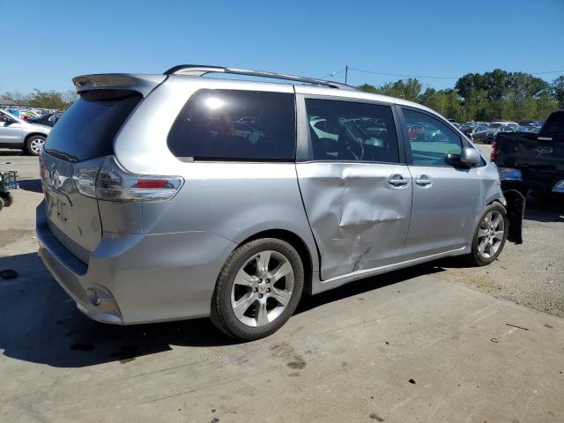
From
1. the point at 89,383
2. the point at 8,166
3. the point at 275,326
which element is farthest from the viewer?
the point at 8,166

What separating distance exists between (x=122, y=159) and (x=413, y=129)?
2.74 metres

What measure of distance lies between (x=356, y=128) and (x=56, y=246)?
8.10 ft

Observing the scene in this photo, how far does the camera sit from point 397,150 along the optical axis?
159 inches

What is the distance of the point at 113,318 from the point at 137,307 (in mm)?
150

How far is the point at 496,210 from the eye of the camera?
518 centimetres

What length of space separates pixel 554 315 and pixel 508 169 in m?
4.89

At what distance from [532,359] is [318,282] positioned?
159 centimetres

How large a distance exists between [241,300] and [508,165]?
6.90 m

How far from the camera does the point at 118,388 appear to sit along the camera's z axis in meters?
2.71

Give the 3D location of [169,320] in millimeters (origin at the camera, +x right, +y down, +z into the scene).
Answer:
(-704, 682, 2906)

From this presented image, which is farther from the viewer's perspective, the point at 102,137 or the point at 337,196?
the point at 337,196

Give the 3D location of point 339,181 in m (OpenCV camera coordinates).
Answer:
(0.44, -0.22, 3.51)

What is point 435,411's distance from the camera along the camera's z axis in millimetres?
2619

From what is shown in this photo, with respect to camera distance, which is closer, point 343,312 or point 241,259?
point 241,259

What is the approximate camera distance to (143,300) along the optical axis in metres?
2.77

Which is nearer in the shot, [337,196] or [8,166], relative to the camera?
[337,196]

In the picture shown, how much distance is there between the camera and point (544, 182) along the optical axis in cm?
786

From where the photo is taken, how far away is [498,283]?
15.7ft

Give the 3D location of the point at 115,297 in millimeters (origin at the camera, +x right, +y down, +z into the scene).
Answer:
(-966, 500, 2697)

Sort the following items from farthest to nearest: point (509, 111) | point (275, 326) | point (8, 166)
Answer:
point (509, 111) → point (8, 166) → point (275, 326)

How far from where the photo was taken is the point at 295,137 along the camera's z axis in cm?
334

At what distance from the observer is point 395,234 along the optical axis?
4004mm
